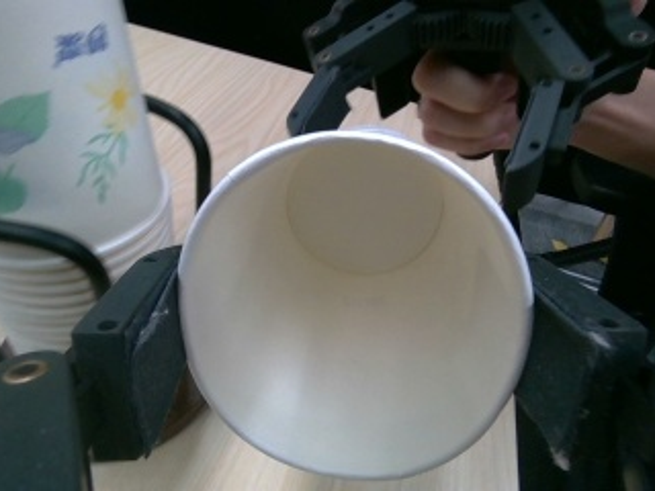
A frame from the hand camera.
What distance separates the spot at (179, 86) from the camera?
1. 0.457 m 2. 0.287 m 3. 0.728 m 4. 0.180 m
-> 1. 0.457 m
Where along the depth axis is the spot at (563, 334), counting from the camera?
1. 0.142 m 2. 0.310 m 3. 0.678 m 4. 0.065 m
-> 4. 0.065 m
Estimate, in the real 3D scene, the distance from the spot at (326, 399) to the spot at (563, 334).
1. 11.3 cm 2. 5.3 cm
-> 2. 5.3 cm
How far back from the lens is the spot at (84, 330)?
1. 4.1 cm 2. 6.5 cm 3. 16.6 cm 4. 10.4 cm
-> 2. 6.5 cm
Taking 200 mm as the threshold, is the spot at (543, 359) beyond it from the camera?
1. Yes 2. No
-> 2. No
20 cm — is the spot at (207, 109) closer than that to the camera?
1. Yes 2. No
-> 2. No
